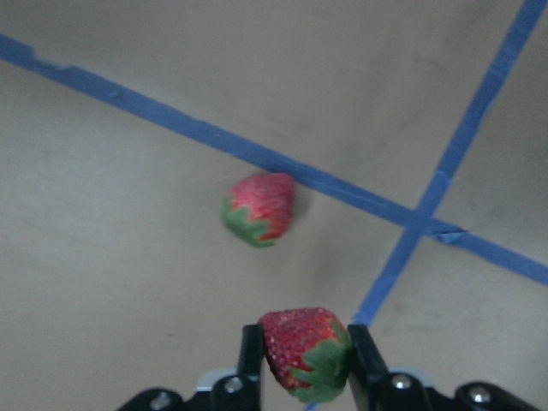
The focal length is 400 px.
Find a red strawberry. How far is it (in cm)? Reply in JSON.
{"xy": [258, 209], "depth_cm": 16.1}
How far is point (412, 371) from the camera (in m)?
0.21
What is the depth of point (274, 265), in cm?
20.0
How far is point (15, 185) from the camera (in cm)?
18.3
